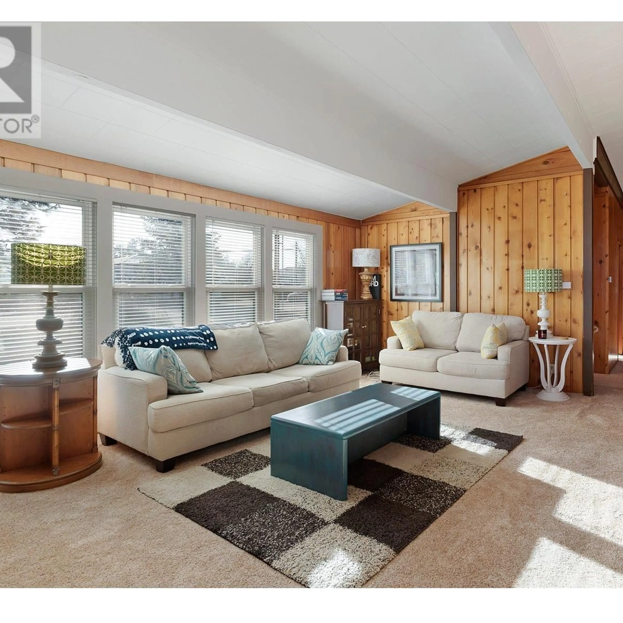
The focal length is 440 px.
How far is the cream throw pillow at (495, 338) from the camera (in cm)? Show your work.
Endpoints: (501, 322), (487, 359)
Actual size ≈ 41.9 cm
Size in pixels = sqrt((501 - 487)^2 + (359 - 322)^2) = 40 px
Depth = focal length * actual size / size in pixels = 440 * 41.9 / 40 = 460.9 cm
